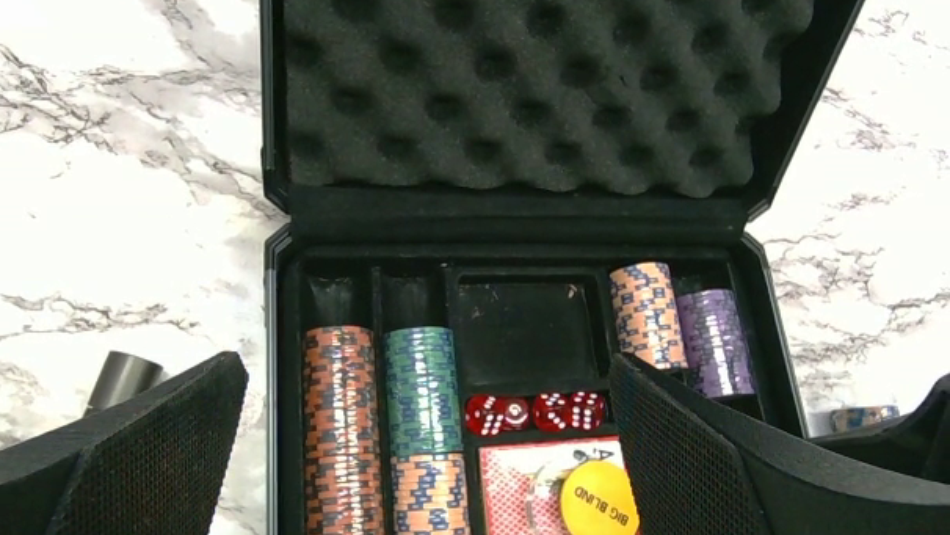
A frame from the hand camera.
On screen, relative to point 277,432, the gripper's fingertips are higher.
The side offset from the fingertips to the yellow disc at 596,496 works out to 8.5 cm to the right.
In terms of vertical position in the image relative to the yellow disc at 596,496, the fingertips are further up.
